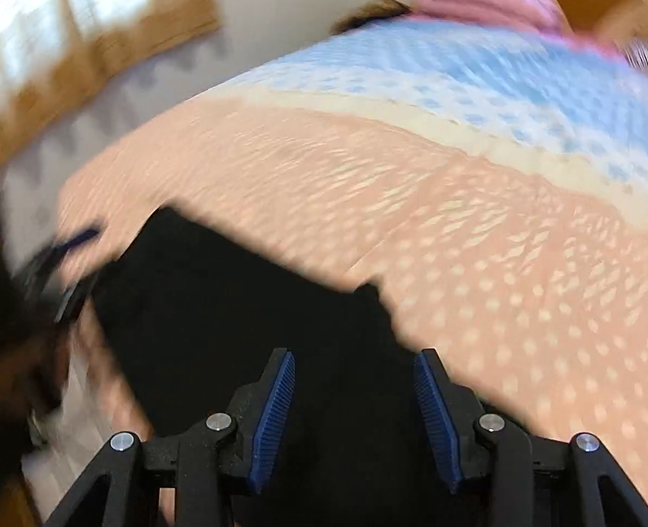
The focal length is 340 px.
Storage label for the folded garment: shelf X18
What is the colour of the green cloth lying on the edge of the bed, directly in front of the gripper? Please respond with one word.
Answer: Black
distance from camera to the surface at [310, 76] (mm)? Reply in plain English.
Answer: The camera is 687 millimetres from the surface at [310, 76].
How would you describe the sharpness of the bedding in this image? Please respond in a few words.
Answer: Blurred, apparently by motion.
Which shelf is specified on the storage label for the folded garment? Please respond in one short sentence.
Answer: The specified shelf is X18.
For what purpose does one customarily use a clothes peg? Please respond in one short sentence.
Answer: A clothes peg is used to fasten laundry to a line while it dries.
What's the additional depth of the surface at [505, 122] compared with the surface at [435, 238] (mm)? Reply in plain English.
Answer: 131 millimetres.
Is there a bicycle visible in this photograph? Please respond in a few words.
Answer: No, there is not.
